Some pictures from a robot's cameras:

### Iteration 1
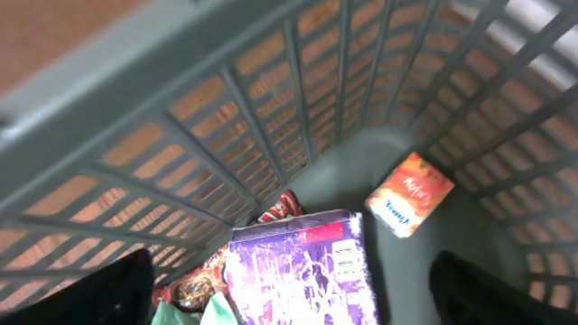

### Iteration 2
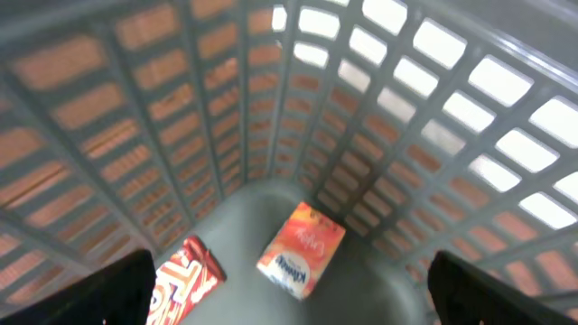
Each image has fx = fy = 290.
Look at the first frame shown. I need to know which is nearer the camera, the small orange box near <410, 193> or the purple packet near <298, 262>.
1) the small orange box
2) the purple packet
2
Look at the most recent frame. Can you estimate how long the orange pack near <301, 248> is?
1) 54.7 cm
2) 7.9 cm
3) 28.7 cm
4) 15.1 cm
2
